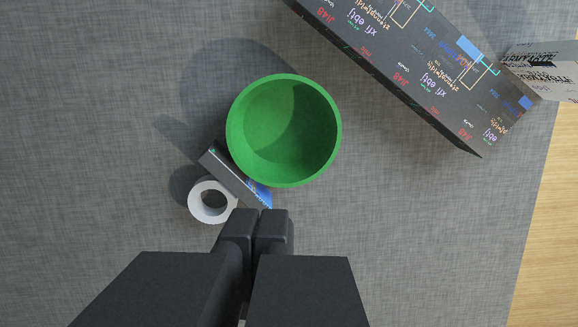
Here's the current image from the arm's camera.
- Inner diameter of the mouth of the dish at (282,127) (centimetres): 9.9
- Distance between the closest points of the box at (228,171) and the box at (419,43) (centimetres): 14.6
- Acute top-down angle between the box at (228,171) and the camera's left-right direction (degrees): 48
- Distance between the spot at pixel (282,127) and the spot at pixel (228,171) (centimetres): 7.3
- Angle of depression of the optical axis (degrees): 71
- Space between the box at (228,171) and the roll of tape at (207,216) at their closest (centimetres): 0.6
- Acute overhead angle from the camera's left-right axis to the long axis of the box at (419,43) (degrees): 36
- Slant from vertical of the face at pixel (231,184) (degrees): 90
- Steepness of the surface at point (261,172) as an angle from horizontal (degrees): 82
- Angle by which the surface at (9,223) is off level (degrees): 0
